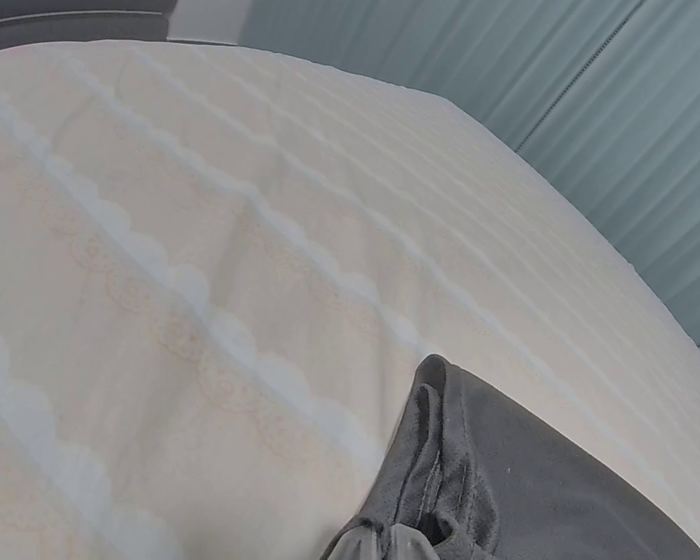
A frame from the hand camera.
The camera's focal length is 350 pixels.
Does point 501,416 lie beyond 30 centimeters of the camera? No
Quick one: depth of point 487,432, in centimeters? 14.4 centimeters or so.
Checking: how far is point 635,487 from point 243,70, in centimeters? Straight line: 58.5 centimeters.
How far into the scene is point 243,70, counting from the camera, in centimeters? The camera is 39.7 centimeters from point 243,70.
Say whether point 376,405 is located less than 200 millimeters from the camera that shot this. Yes
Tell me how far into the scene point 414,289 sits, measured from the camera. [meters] I'd estimate 0.224 meters.
